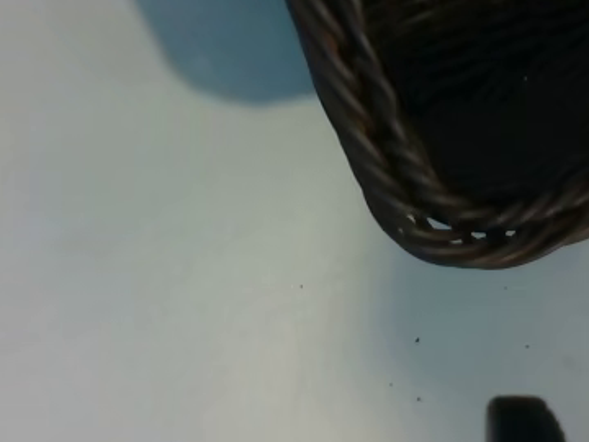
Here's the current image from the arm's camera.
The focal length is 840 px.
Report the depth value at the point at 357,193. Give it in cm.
37.9 cm
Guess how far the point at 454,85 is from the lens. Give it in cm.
34.0 cm
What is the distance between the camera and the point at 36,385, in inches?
14.3 in
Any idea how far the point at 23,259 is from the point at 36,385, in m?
0.055 m
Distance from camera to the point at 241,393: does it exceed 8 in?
Yes
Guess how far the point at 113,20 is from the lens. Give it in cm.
33.0 cm
